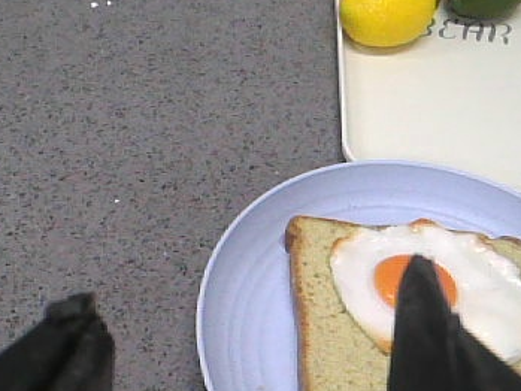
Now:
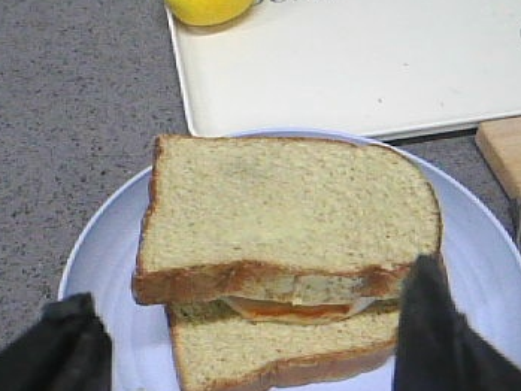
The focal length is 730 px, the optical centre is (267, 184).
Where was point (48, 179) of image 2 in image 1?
[199, 161]
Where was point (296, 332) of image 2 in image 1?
hidden
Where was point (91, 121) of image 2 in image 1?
[247, 115]
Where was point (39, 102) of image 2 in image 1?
[201, 84]
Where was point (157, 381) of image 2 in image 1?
[278, 384]
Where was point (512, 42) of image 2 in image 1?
out of view
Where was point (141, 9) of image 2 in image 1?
[310, 16]
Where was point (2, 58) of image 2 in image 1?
[173, 35]
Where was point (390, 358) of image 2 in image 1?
out of view
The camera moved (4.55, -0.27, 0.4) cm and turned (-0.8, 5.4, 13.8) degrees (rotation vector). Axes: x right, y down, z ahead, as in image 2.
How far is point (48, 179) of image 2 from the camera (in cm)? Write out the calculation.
Match in image 1: (199, 161)
Lens distortion: small
Without the rotation = (199, 161) rotated by (0.8, -5.4, -13.8) degrees = (125, 176)
Shift in x = 125 − 48 = 77 px
Pixels from centre = 125 − 267 = -142 px
Depth = (focal length × move right − pixels from centre × move ahead) / shift = (730 × 4.55 − (-142) × 0.4) / 77 = (3321.5 − (-56.8)) / 77 = 3378.3 / 77 = 43.9 cm
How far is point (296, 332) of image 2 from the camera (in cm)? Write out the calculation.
Match in image 1: hidden, so can't triangulate
Estimated depth ≈ 33.8 cm
